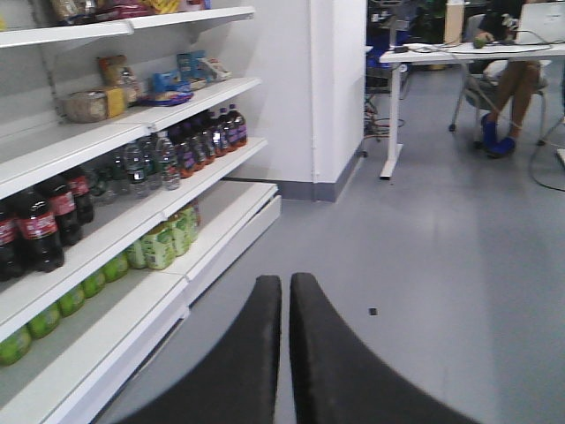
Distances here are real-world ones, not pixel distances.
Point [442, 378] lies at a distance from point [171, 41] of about 1.77 m.
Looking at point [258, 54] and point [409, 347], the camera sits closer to point [409, 347].
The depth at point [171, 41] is 2.06 m.
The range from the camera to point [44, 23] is 1.38 m.
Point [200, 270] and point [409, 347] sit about 0.73 m from each other.
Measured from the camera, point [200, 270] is 1.55 m away.
